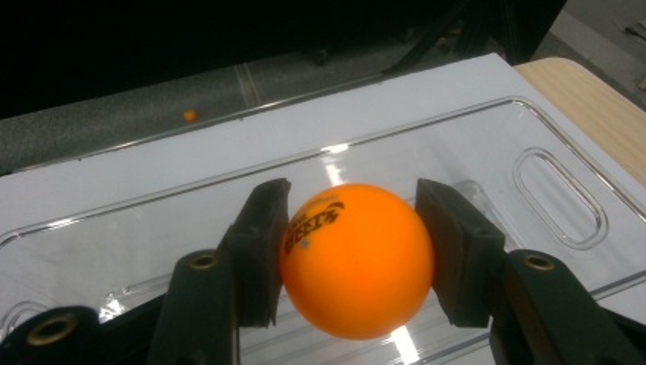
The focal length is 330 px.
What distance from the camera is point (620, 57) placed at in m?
1.393

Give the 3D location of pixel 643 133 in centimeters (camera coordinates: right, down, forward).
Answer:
(27.2, -4.2, 27.9)

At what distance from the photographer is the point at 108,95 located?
3.610ft

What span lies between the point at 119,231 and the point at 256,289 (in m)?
0.181

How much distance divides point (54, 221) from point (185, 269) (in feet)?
0.378

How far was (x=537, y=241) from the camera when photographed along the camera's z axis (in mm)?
204

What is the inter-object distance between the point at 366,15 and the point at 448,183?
1.099m

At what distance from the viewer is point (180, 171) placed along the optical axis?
0.798ft

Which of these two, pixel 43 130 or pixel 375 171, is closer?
pixel 375 171

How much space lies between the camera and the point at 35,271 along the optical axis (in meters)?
0.145

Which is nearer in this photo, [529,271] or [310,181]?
[529,271]

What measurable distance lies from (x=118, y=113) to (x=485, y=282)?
136.2 cm

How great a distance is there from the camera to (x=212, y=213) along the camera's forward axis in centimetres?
21.9

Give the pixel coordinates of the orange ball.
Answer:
[358,259]

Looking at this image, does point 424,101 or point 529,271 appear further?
point 424,101

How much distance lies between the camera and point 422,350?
0.172 metres

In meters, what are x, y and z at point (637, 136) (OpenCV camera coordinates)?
(0.266, -0.039, 0.278)

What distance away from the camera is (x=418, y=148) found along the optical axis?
0.246 meters
